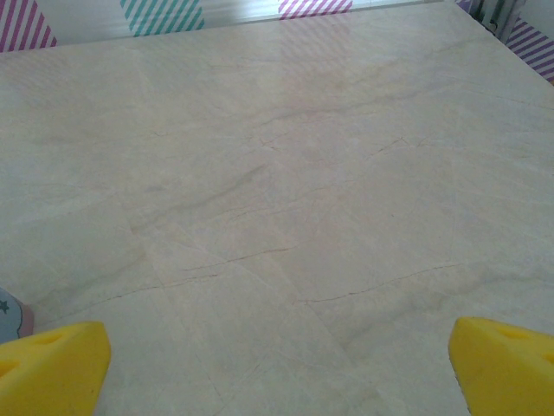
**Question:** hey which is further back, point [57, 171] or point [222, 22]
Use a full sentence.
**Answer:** Of the pair point [57, 171] and point [222, 22], the one farther out is point [222, 22].

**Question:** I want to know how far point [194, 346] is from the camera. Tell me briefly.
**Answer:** Point [194, 346] has a depth from the camera of 16.0 cm.

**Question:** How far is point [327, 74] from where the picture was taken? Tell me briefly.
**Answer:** The image puts point [327, 74] at a depth of 30.7 cm.

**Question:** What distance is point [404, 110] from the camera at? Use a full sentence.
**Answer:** Seen from the camera, point [404, 110] lies at a depth of 26.6 cm.

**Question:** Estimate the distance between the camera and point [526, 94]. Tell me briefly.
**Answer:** Point [526, 94] is at a depth of 26.9 cm.

